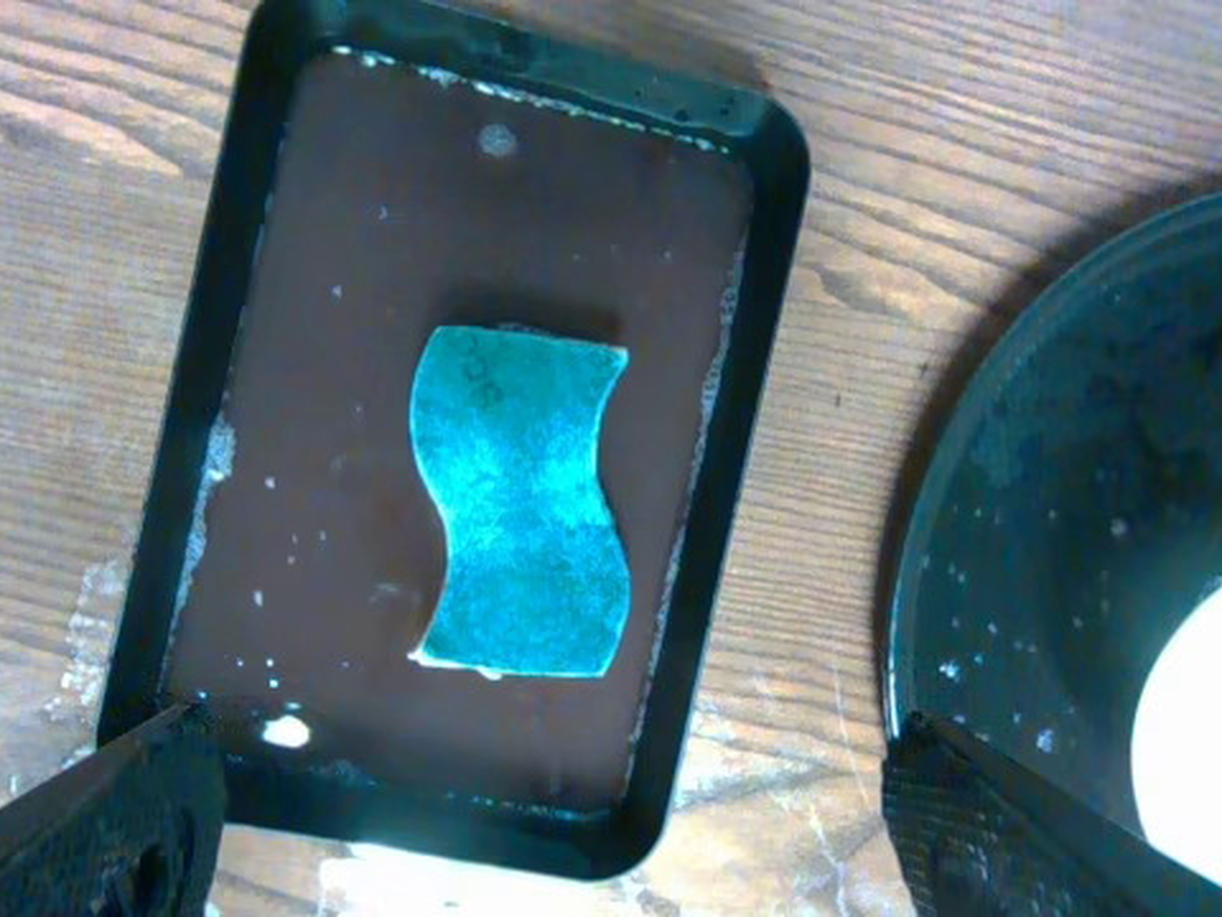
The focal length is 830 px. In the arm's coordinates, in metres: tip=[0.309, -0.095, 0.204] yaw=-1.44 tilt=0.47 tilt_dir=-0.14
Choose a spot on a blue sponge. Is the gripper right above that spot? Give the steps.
Blue sponge: pixel (520, 500)
Going straight down, the gripper lands at: (473, 548)
Gap right in the image ≈ 0.015 m
Gap up in the image ≈ 0.018 m
Image right, in the arm's axes = (cos(yaw), sin(yaw)) = (cos(-1.44), sin(-1.44)) = (0.130, -0.991)
Image up, in the arm's axes = (-sin(yaw), cos(yaw)) = (0.991, 0.130)
Move = gap right × image right + gap up × image up = 0.015 × (0.130, -0.991) + 0.018 × (0.991, 0.130) = (0.020, -0.013) m
Target = tip + move = (0.309, -0.095) + (0.020, -0.013) = (0.329, -0.108) m
Distance to move = √(0.020² + (-0.013)²) = 0.024 m
Lined up (within 0.02 m)? 0.024 ≥ 0.02, so no
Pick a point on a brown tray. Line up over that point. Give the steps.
Brown tray: pixel (347, 281)
Going straight down, the gripper lands at: (473, 548)
Gap right in the image ≈ -0.047 m
Gap up in the image ≈ 0.096 m
Image right, in the arm's axes = (cos(yaw), sin(yaw)) = (cos(-1.44), sin(-1.44)) = (0.130, -0.991)
Image up, in the arm's axes = (-sin(yaw), cos(yaw)) = (0.991, 0.130)
Move = gap right × image right + gap up × image up = -0.047 × (0.130, -0.991) + 0.096 × (0.991, 0.130) = (0.089, 0.059) m
Target = tip + move = (0.309, -0.095) + (0.089, 0.059) = (0.398, -0.036) m
Distance to move = √(0.089² + 0.059²) = 0.107 m
Already lined up (within 0.02 m)? 0.107 ≥ 0.02, so no
